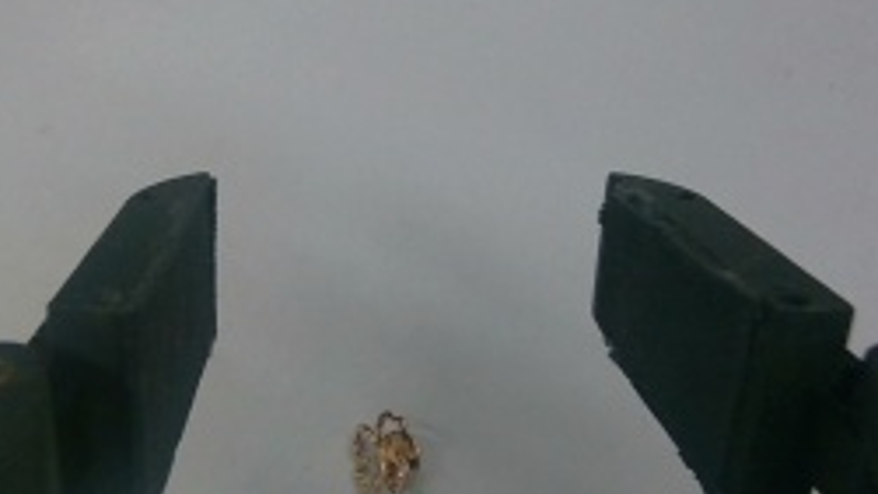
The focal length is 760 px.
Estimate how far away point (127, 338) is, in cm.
6.7
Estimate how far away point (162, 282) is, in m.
0.076
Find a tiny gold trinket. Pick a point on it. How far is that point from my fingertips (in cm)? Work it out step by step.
Where the fingertips would meet: at (398, 229), depth ≈ 11.2 cm
Tiny gold trinket: at (390, 457), depth ≈ 15.8 cm
Forward = object depth - fingertip depth = 15.8 - 11.2 = 4.6 cm
Right of the fingertips ≈ 0.2 cm
Down from the fingertips ≈ 5.0 cm
Straight-line distance = sqrt(forward^2 + right^2 + down^2) = sqrt(4.6^2 + 0.2^2 + 5.0^2) = 6.8 cm
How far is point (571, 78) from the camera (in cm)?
22.3
